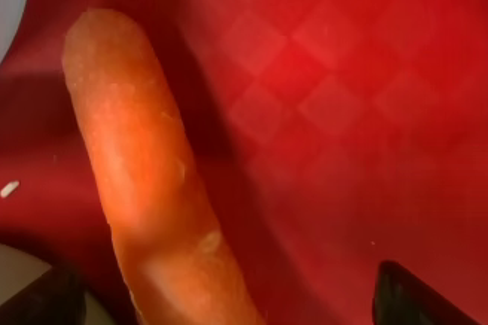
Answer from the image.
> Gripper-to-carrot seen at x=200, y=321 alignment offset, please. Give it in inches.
left: 0.3 in; down: 0.7 in
